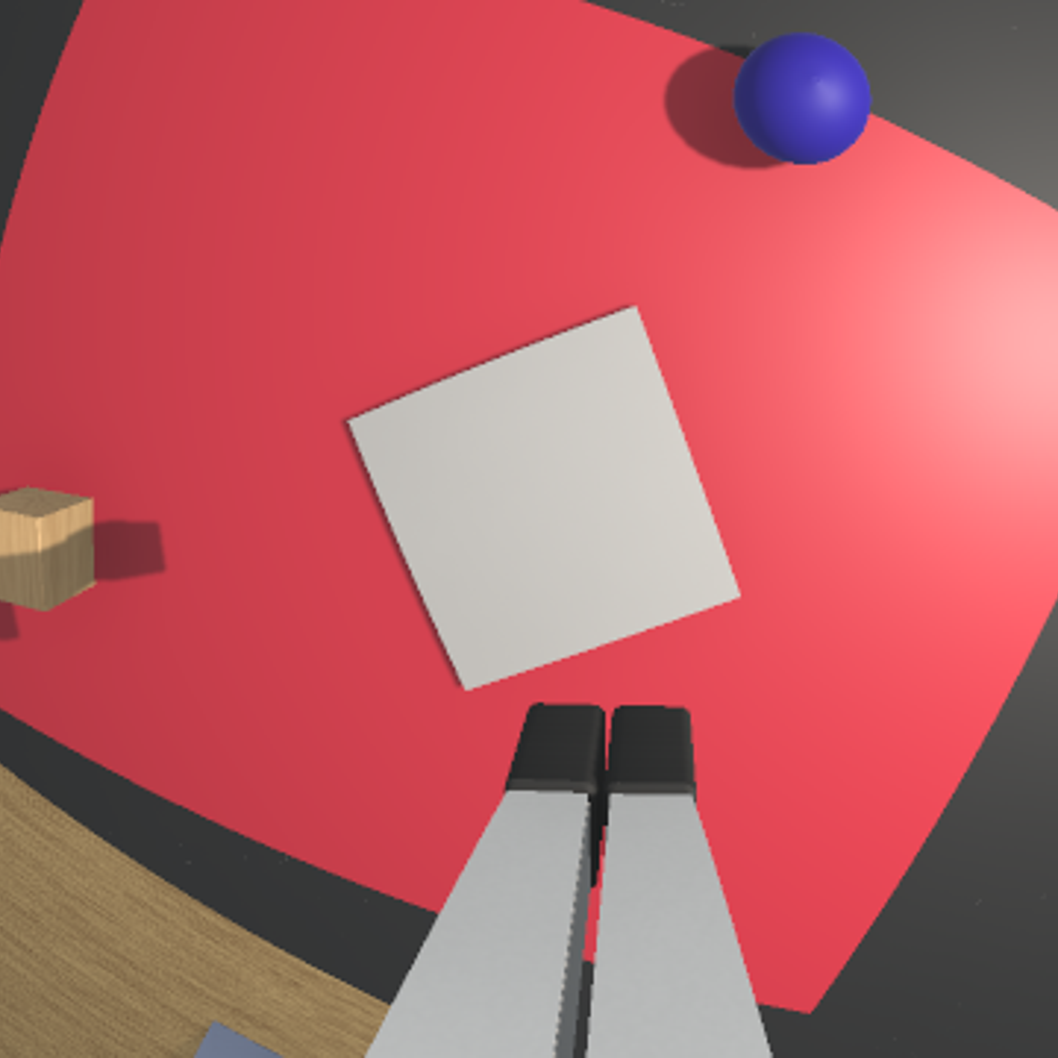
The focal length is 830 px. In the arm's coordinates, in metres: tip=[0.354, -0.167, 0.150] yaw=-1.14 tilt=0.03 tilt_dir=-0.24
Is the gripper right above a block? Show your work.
Block: at (33, 548)
Going straight down, the gripper lands at: (628, 485)
Error right in the picture ≈ -0.218 m
Error up in the picture ≈ -0.017 m
Picture right, in the arm's axes = (cos(yaw), sin(yaw)) = (cos(-1.14), sin(-1.14)) = (0.418, -0.909)
Picture up, in the arm's axes = (-sin(yaw), cos(yaw)) = (0.909, 0.418)
Move = error right · picture right + error up · picture up = -0.218 · (0.418, -0.909) + (-0.017) · (0.909, 0.418) = (-0.107, 0.191) m
New position = tip + move = (0.354, -0.167) + (-0.107, 0.191) = (0.247, 0.024) m
Distance to move = √((-0.107)² + 0.191²) = 0.219 m
Lined up (within 0.02 m)? 0.219 ≥ 0.02, so no
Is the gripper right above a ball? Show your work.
Ball: at (800, 98)
Going straight down, the gripper lands at: (628, 485)
Error right in the picture ≈ 0.048 m
Error up in the picture ≈ 0.121 m
Picture right, in the arm's axes = (cos(yaw), sin(yaw)) = (cos(-1.14), sin(-1.14)) = (0.418, -0.909)
Picture up, in the arm's axes = (-sin(yaw), cos(yaw)) = (0.909, 0.418)
Move = error right · picture right + error up · picture up = 0.048 · (0.418, -0.909) + 0.121 · (0.909, 0.418) = (0.130, 0.007) m
New position = tip + move = (0.354, -0.167) + (0.130, 0.007) = (0.484, -0.160) m
Distance to move = √(0.130² + 0.007²) = 0.130 m
Lined up (within 0.02 m)? 0.130 ≥ 0.02, so no
